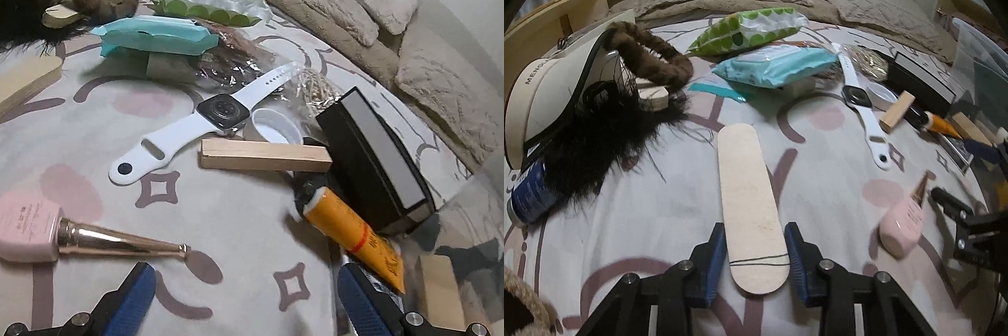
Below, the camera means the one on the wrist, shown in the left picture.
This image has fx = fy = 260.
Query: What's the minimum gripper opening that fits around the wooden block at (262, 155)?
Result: about 0.020 m
